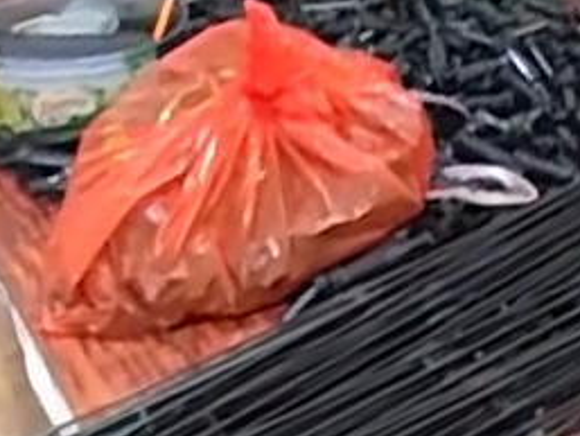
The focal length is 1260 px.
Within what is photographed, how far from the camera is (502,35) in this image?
105.5 centimetres

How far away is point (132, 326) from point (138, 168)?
0.372 feet

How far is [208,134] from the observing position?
32.42 inches

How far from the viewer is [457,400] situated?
2.156 ft

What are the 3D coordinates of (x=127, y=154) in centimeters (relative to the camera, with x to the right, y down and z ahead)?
(-10.8, -4.2, 84.4)

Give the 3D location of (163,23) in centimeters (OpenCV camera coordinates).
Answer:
(-10.7, -16.5, 107.4)

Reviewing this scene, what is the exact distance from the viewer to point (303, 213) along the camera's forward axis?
30.97 inches

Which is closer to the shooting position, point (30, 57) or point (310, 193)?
point (310, 193)

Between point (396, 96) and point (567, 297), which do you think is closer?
point (567, 297)

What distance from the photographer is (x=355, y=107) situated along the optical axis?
32.28 inches

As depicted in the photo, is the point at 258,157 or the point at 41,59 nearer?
the point at 258,157

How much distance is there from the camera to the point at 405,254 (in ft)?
2.558

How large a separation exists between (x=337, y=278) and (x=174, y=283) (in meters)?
0.100

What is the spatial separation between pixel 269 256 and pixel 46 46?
0.341m

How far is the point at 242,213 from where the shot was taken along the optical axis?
2.605 ft

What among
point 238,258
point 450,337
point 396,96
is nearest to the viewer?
point 450,337

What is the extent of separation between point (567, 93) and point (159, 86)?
334 millimetres

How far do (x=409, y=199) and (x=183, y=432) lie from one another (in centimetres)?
23.4

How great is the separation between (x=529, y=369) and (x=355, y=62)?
295 millimetres

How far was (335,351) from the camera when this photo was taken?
701 mm

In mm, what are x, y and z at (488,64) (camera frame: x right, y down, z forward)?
(162, -126, 1019)

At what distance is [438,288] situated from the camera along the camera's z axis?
74.4 centimetres

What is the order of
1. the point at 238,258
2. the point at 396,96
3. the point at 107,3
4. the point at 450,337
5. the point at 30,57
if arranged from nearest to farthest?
the point at 450,337 < the point at 238,258 < the point at 396,96 < the point at 30,57 < the point at 107,3
